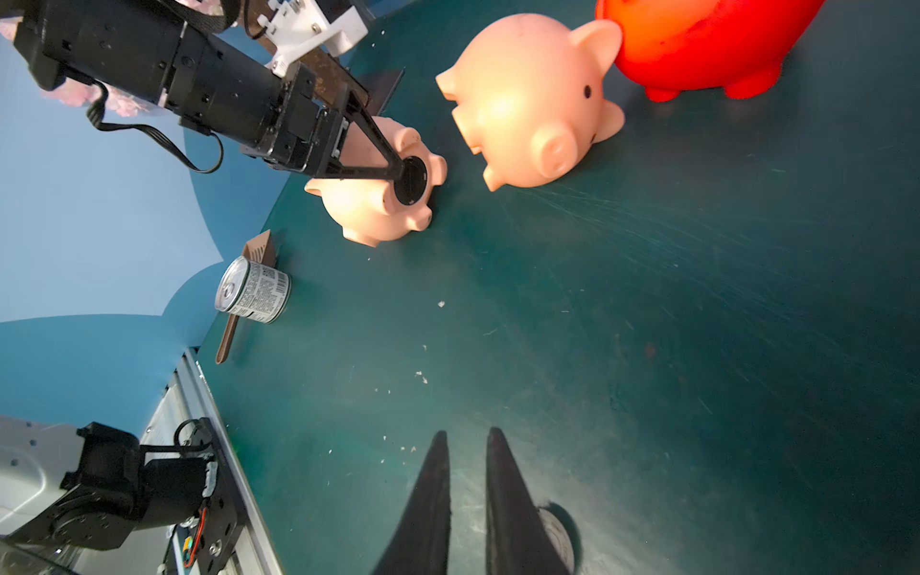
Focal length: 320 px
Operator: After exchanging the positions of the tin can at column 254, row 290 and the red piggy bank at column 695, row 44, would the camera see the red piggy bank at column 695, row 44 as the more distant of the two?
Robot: yes
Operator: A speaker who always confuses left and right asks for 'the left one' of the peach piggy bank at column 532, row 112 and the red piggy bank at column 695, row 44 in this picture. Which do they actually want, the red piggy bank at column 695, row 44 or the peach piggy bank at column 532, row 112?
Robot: the red piggy bank
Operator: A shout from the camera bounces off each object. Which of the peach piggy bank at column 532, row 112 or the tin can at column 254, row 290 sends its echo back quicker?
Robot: the peach piggy bank
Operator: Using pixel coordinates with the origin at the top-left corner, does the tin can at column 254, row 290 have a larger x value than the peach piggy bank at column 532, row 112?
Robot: no
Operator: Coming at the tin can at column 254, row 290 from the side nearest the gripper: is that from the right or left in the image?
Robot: right
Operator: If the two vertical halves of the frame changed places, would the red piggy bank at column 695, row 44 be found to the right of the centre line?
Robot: no
